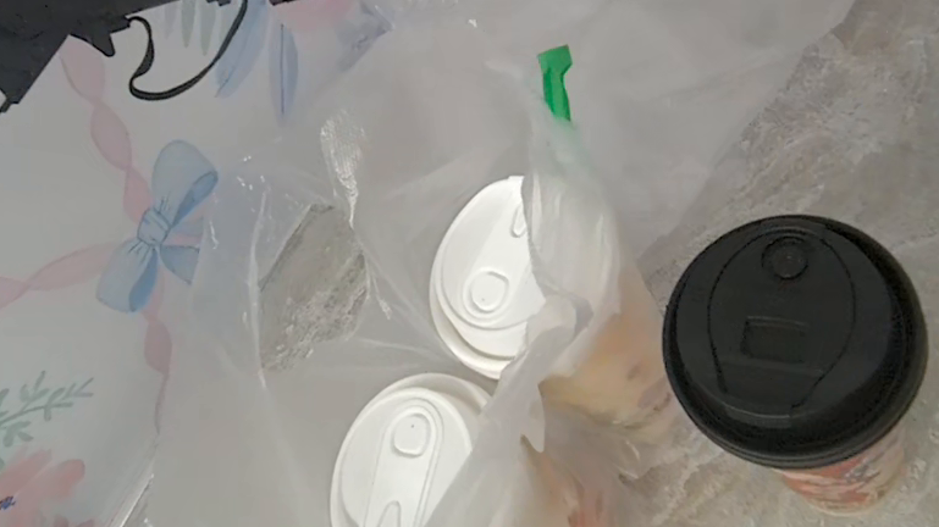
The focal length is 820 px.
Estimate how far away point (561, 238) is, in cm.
34.3
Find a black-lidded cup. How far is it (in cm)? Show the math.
Pixel: (793, 311)
Opposite edges: (739, 456), (875, 241)
Span in the image = √((875 − 739)² + (456 − 241)²) = 254 px
Real span ≈ 8.7 cm
Distance from the camera = focal length × real span / span in the image = 820 × 8.7 / 254 = 28.1 cm
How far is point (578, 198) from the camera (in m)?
0.339
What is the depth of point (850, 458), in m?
0.281
